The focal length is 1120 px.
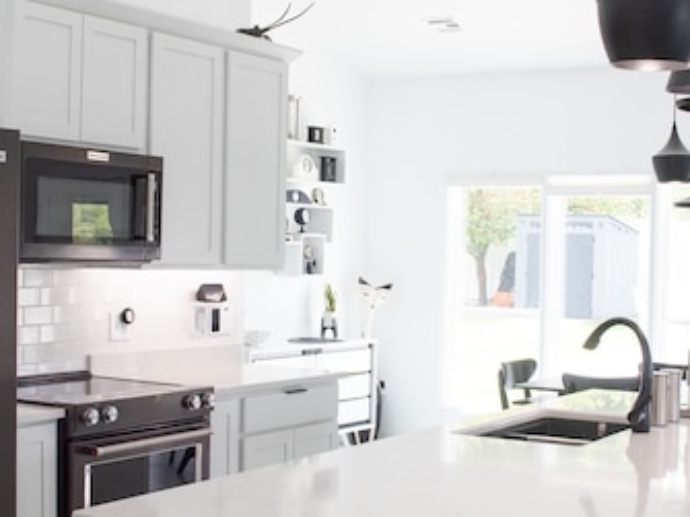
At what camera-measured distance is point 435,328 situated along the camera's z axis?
8.62m

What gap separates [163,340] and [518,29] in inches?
138

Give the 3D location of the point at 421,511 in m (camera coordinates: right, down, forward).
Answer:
(0.15, 0.51, 2.23)

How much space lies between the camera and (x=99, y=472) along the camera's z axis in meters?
3.76

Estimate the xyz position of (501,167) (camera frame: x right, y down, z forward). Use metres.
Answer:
(1.17, -0.68, 8.40)

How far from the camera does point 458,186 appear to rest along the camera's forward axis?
861cm

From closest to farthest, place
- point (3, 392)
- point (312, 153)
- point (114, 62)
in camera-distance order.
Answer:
point (3, 392) < point (114, 62) < point (312, 153)

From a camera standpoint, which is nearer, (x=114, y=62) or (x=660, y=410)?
(x=660, y=410)

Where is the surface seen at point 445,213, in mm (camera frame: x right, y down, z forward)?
(774, -346, 8598)

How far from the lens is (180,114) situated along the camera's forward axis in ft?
14.8

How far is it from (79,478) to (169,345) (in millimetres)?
1245

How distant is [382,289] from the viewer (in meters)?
8.57

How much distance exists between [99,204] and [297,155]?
11.9ft

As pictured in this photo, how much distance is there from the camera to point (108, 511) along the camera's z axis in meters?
2.23

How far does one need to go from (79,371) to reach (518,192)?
475 cm

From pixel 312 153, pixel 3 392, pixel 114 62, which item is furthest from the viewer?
pixel 312 153

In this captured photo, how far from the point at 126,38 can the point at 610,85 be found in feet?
15.1

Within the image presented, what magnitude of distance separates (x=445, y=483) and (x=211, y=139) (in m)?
2.49

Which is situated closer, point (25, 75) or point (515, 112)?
point (25, 75)

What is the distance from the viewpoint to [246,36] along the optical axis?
4.78 m

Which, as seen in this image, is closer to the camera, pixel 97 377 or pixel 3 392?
pixel 3 392

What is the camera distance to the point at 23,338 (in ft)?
13.8

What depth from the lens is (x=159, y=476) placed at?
402 centimetres
